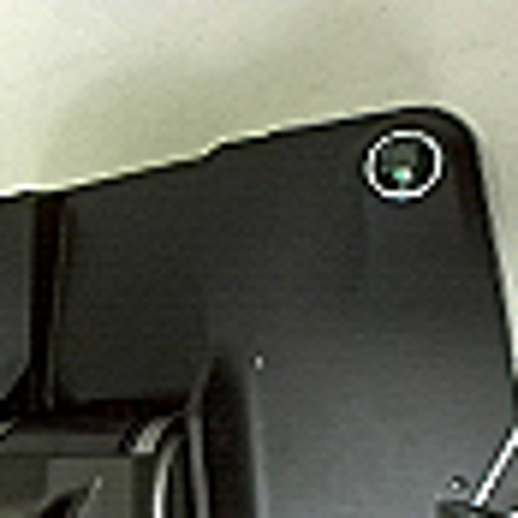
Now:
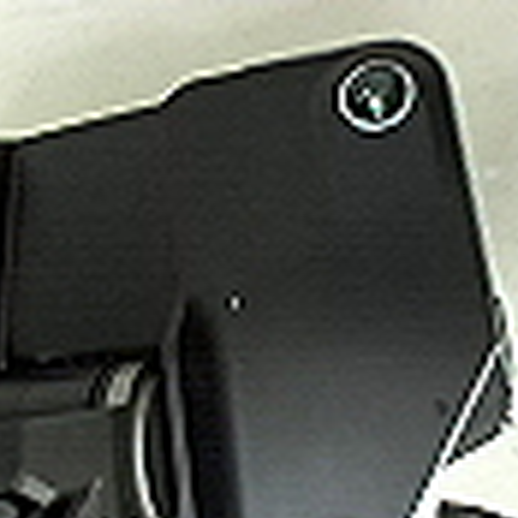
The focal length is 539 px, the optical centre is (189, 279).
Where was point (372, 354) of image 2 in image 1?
[391, 422]
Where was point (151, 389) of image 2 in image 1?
[177, 444]
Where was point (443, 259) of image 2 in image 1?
[467, 331]
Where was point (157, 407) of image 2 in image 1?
[181, 460]
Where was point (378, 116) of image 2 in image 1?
[404, 187]
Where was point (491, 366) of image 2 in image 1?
[514, 442]
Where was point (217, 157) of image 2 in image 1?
[246, 221]
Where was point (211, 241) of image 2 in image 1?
[238, 302]
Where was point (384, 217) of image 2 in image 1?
[407, 286]
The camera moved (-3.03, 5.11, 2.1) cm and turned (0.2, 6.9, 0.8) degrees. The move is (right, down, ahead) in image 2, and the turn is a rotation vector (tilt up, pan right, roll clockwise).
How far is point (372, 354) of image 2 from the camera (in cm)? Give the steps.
Match in image 1: (391, 422)
Lens distortion: small
Without the rotation = (391, 422) rotated by (-0.2, -6.9, -0.8) degrees = (322, 416)
Shift in y = 416 - 354 = 62 px
Pixels from centre = 416 - 279 = 137 px
Depth = (focal length * move down - pixels from centre * move ahead) / shift = (539 * 5.11 - 137 * 2.1) / 62 = (2754.29 - 287.7) / 62 = 2466.59 / 62 = 39.8 cm
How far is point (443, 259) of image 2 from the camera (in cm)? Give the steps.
Match in image 1: (467, 331)
Lens distortion: small
Without the rotation = (467, 331) rotated by (-0.2, -6.9, -0.8) degrees = (390, 327)
Shift in y = 327 - 259 = 68 px
Pixels from centre = 327 - 279 = 48 px
Depth = (focal length * move down - pixels from centre * move ahead) / shift = (539 * 5.11 - 48 * 2.1) / 68 = (2754.29 - 100.8) / 68 = 2653.49 / 68 = 39.0 cm
